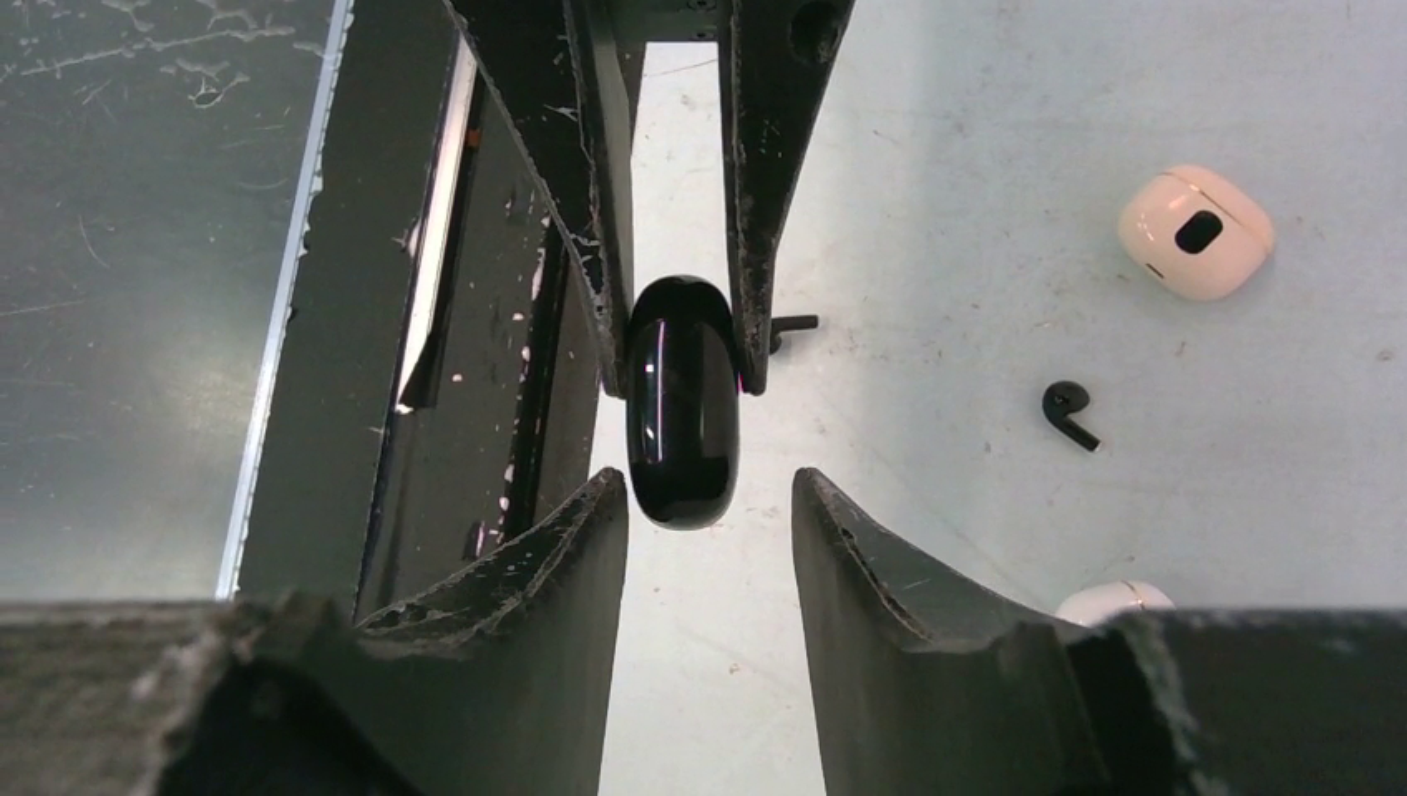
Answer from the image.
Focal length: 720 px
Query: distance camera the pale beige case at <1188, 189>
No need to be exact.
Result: 11 in
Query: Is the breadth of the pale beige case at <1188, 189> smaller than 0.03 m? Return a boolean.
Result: false
